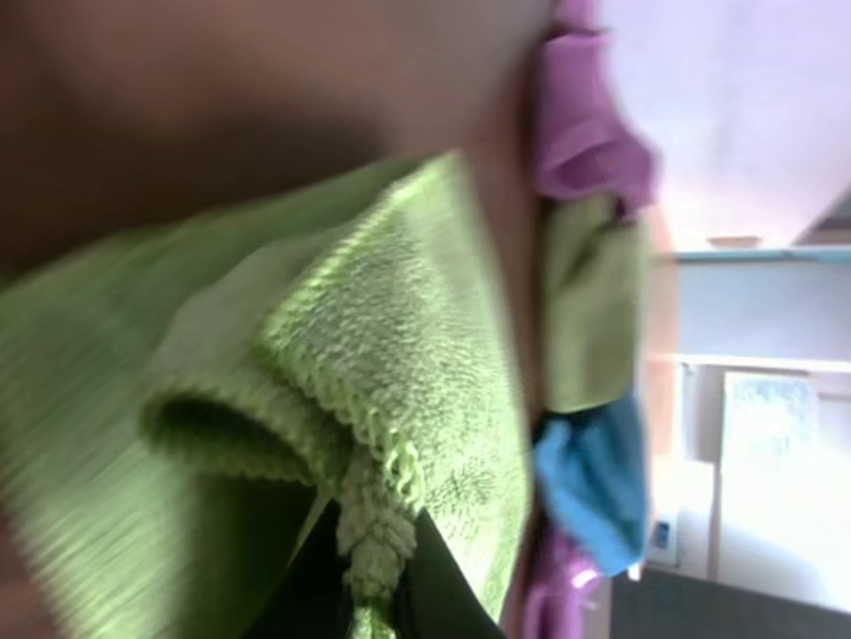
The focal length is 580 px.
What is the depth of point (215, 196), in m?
0.131
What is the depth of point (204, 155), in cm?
12.8
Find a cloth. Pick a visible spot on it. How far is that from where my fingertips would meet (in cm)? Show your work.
Where the fingertips would meet: pixel (364, 525), depth: about 9.5 cm
Cloth: pixel (591, 444), depth: about 42.9 cm
Ahead = object depth - fingertip depth = 42.9 - 9.5 = 33.4 cm
Right of the fingertips: about 16.6 cm
Down from the fingertips: about 5.9 cm
Distance = sqrt(ahead^2 + right^2 + down^2) = sqrt(33.4^2 + 16.6^2 + 5.9^2) = 37.8 cm
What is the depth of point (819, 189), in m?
1.120
